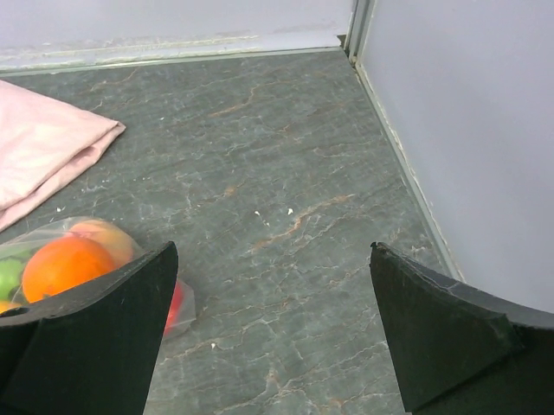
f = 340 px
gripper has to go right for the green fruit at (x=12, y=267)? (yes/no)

No.

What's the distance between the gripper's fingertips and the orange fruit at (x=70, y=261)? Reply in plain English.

The distance separating the orange fruit at (x=70, y=261) from the fingertips is 24.3 centimeters.

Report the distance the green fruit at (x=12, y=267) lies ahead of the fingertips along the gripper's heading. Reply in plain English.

In the pointing direction, the distance still to close between the jaws and the green fruit at (x=12, y=267) is 9.0 centimeters.

